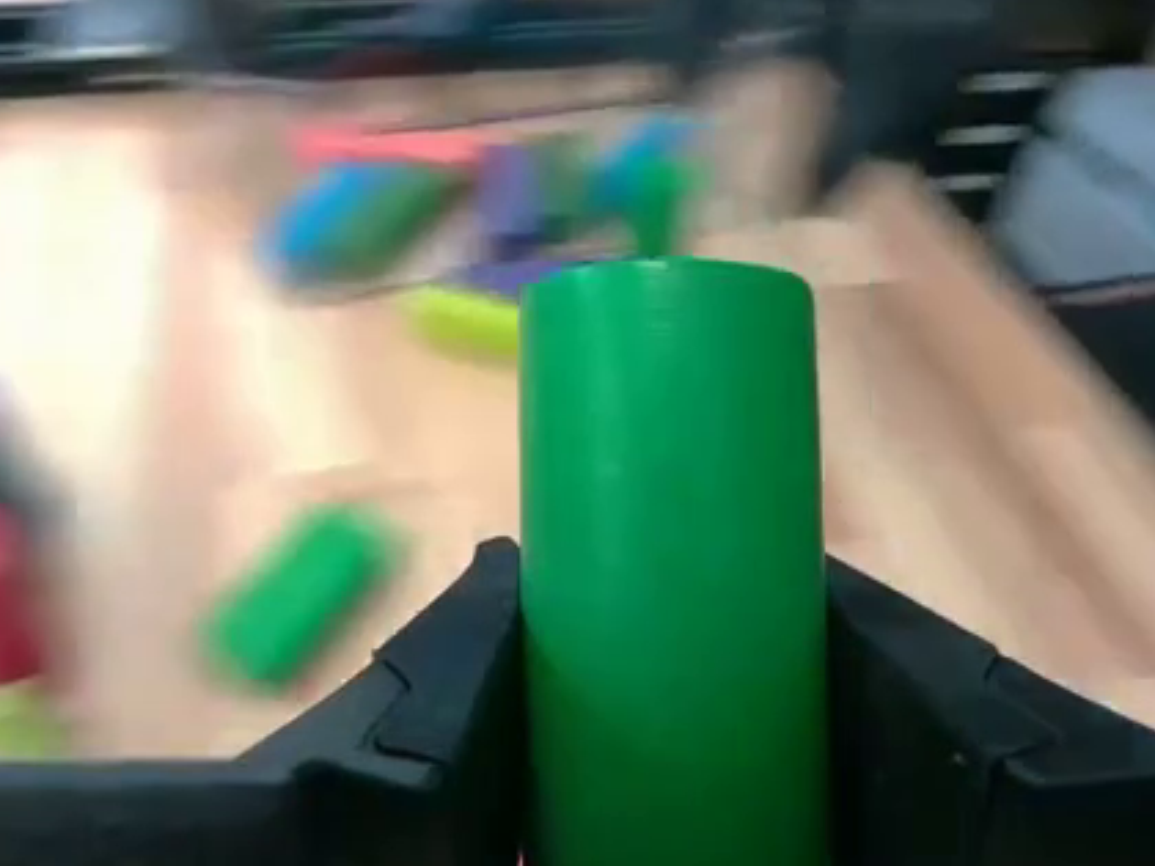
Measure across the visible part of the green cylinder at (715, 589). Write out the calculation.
True span: about 2.8 cm
Endpoints: (523, 592), (822, 588)
Apparent span = sqrt((822 - 523)^2 + (592 - 588)^2) = 299 px
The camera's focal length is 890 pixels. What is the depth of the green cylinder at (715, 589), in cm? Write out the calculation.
Distance from the camera = focal length * true span / apparent span = 890 * 2.8 / 299 = 8.3 cm
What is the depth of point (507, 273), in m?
0.39
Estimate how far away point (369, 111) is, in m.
0.50
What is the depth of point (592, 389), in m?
0.08
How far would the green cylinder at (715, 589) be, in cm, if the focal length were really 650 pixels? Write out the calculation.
Distance from the camera = focal length * true span / apparent span = 650 * 2.8 / 299 = 6.1 cm
